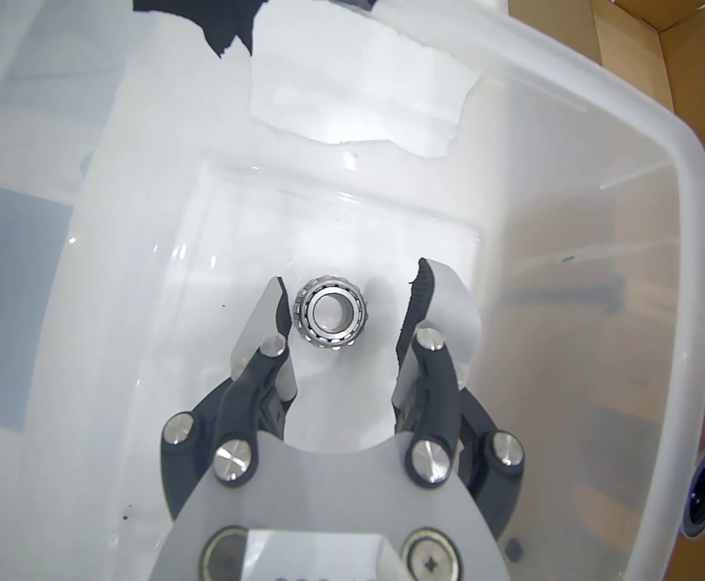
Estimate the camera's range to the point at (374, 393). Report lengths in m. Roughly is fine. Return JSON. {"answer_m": 0.15}
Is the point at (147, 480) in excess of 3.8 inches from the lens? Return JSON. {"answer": true}
